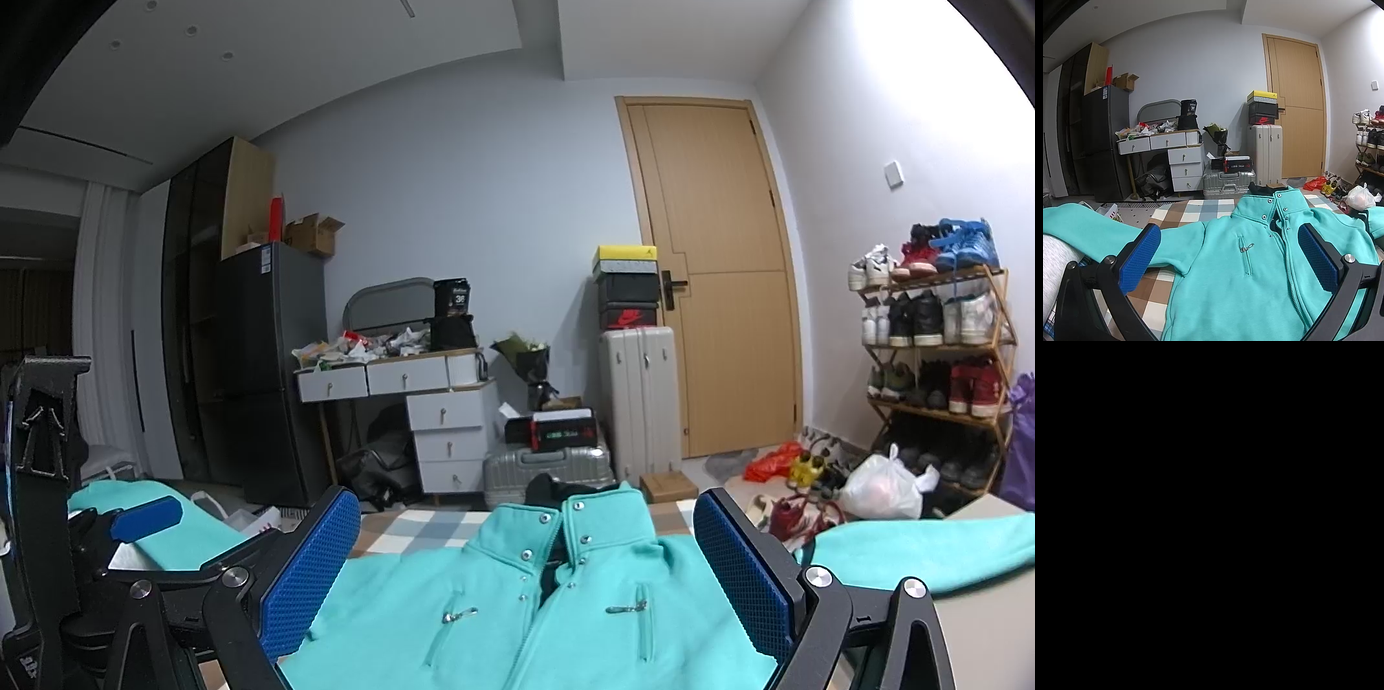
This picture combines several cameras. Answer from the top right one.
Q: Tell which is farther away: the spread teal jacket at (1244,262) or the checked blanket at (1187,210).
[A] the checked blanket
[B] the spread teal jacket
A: A
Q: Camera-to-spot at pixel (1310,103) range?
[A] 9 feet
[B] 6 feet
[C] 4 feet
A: B
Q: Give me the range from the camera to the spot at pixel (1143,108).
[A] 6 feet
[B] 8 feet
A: A
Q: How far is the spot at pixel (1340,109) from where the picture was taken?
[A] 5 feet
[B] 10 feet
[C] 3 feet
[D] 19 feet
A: A
